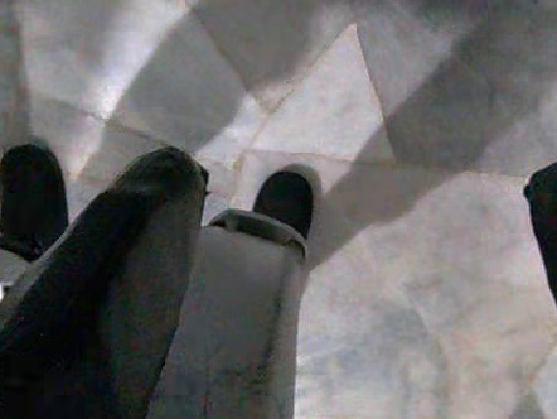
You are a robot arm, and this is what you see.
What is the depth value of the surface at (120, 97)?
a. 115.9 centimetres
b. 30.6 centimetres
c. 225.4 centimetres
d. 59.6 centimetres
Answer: d
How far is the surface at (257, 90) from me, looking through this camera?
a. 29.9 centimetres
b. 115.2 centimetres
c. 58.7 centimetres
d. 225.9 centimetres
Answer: c
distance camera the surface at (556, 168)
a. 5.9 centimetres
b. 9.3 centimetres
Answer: b
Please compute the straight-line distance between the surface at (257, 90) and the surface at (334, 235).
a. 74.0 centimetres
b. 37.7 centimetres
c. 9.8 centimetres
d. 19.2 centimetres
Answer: d
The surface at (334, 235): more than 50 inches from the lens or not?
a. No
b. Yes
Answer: a
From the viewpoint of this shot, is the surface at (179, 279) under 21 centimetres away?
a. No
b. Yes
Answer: b
